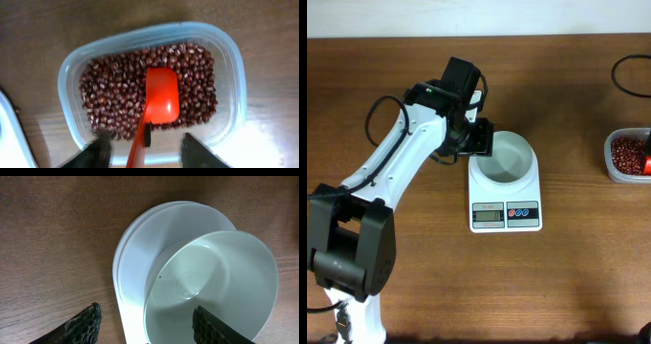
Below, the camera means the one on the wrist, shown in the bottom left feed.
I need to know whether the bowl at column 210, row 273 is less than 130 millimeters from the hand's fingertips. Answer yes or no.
Yes.
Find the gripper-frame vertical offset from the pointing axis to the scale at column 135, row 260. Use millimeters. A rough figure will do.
Up: 10 millimeters.
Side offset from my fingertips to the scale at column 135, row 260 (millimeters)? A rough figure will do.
Left: 12 millimeters.
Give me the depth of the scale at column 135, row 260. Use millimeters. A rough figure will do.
141 millimeters.
